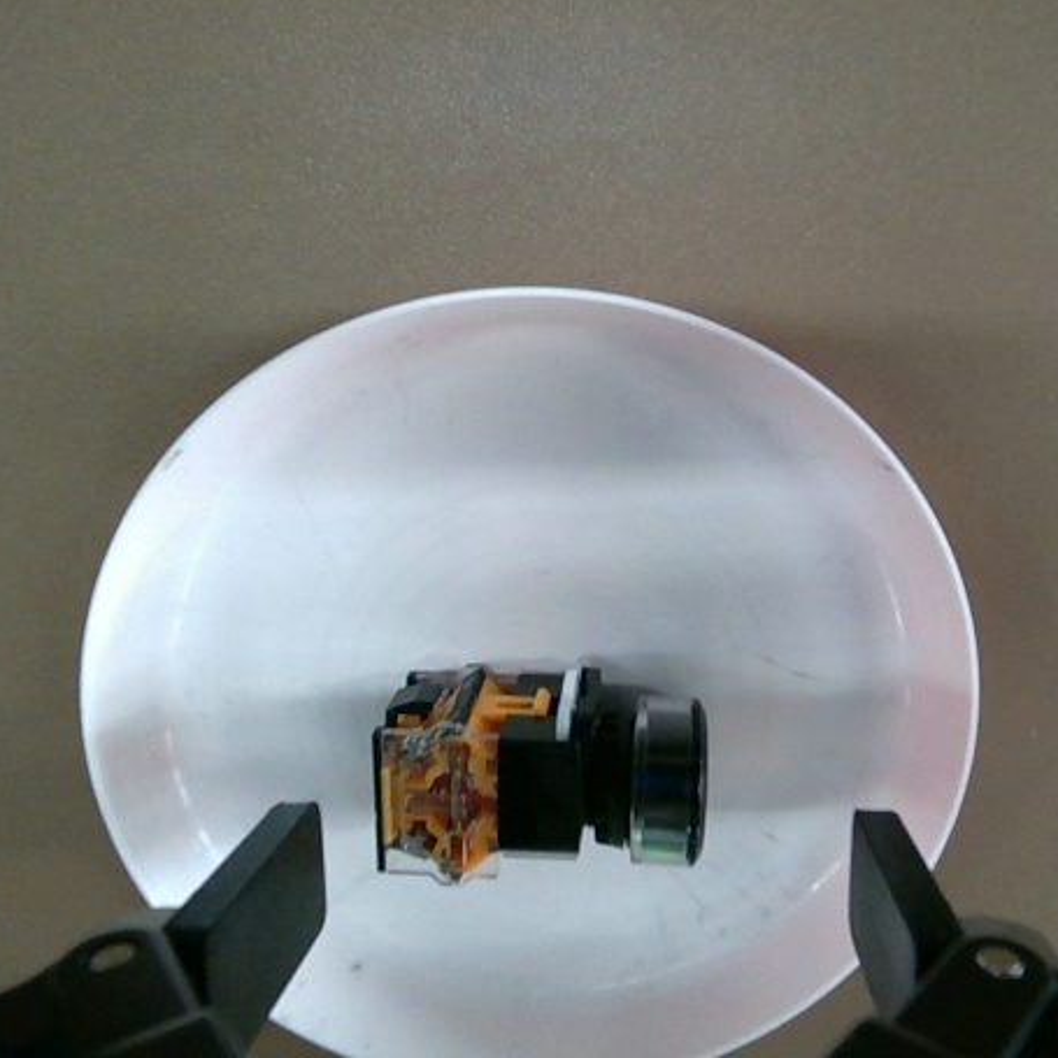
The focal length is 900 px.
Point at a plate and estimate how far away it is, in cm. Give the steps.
Location: (526, 475)
Edge pixels: (82, 673), (975, 673)
Apparent span = 975 - 82 = 893 px
Real span ≈ 18.3 cm
Depth = focal length × real span / apparent span = 900 × 18.3 / 893 = 18.4 cm
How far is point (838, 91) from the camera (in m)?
0.177
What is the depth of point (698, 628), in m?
0.202
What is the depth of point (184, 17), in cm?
16.7
